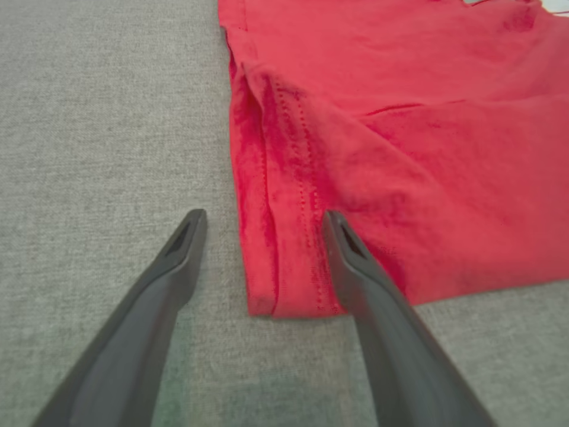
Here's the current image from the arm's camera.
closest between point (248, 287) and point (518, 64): Point (248, 287)
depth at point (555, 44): 17.7 centimetres
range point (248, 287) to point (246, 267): 0.7 centimetres
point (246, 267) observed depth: 9.5 centimetres
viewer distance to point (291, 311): 9.2 centimetres
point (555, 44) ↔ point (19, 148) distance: 29.1 centimetres
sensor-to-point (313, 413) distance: 8.3 centimetres
